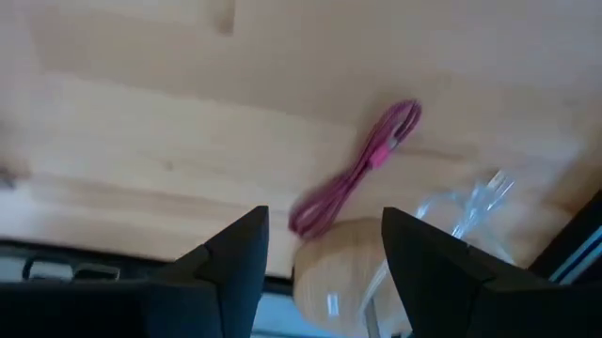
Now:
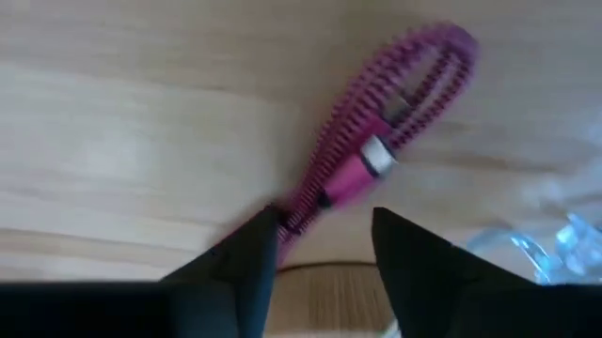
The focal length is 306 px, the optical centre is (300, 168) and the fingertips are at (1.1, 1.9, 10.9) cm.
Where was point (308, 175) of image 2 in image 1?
[362, 154]
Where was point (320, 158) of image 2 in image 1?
[368, 146]
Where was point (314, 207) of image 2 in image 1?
[363, 169]
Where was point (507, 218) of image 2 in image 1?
[446, 183]
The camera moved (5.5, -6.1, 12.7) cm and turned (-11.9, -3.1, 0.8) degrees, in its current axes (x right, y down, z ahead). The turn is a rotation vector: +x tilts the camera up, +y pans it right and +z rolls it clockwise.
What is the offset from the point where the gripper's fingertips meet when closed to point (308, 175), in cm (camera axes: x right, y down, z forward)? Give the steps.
Match in image 1: (362, 154)
Lens distortion: small
Without the rotation = (362, 154) rotated by (11.9, 3.1, -0.8) degrees = (381, 87)
Parallax in y = 87 - 175 = -88 px
Pixels from centre = 87 - 168 = -81 px
Depth = (focal length · move down - pixels from centre · move ahead) / parallax = (306 · (-6.1) - (-81) · 12.7) / (-88) = (-1866.6 - (-1028.7)) / (-88) = -837.9 / (-88) = 9.5 cm
Right of the camera = (x - centre x) · depth / focal length = (308 - 300) · 9.5 / 306 = 0.2 cm
Down from the camera = (y - centre y) · depth / focal length = (175 - 168) · 9.5 / 306 = 0.2 cm
Offset = (right, down, depth) - fingertips = (0.2, 0.2, 9.5) - (1.1, 1.9, 10.9) = (-0.9, -1.7, -1.4) cm
Between the fingers? no
